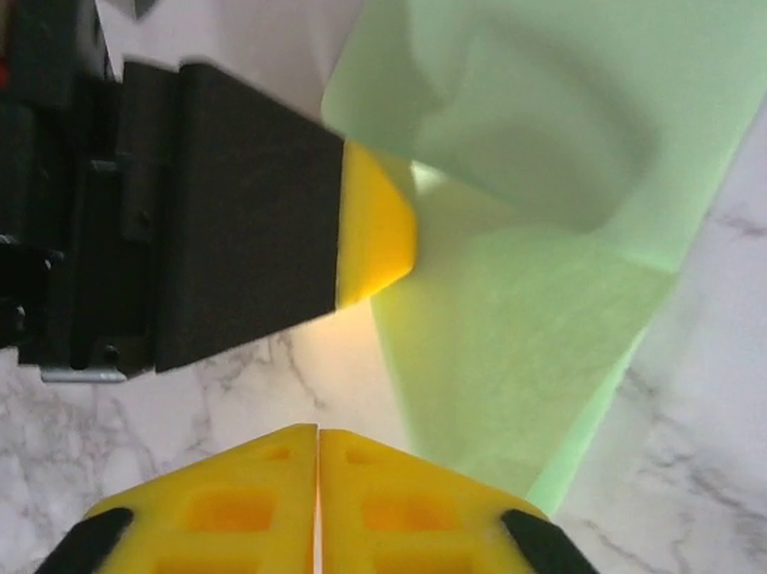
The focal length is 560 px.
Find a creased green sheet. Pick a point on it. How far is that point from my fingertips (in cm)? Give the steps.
Where the fingertips would meet: at (319, 454), depth ≈ 9.3 cm
Creased green sheet: at (559, 52), depth ≈ 13.2 cm
Forward = object depth − fingertip depth = 13.2 − 9.3 = 3.9 cm
Right of the fingertips ≈ 5.8 cm
Down from the fingertips ≈ -8.1 cm
Straight-line distance = √(forward² + right² + down²) = √(3.9² + 5.8² + (-8.1)²) = 10.7 cm
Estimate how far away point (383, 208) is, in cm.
12.4
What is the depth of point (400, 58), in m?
0.154
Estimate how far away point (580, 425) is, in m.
0.120
